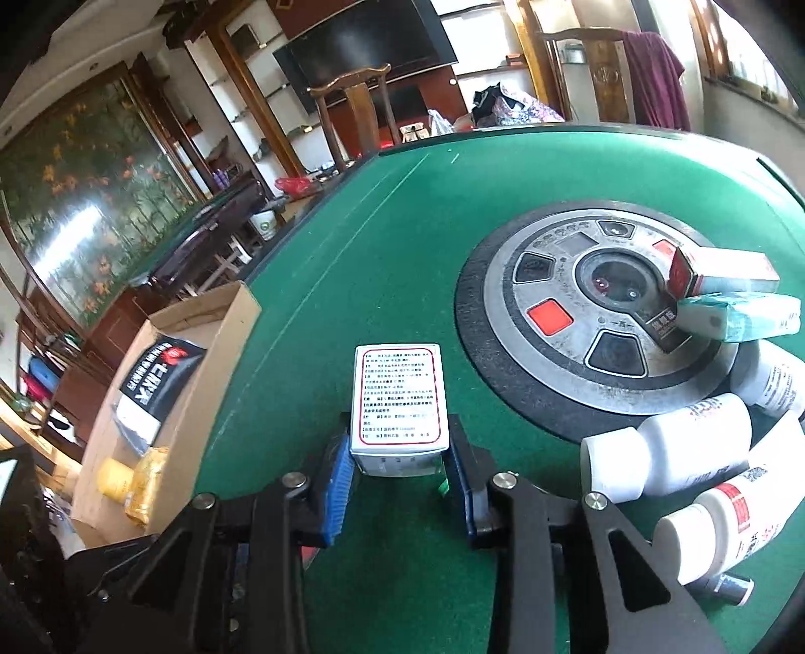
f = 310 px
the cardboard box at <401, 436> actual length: 5.3cm
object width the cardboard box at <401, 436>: 3.3cm
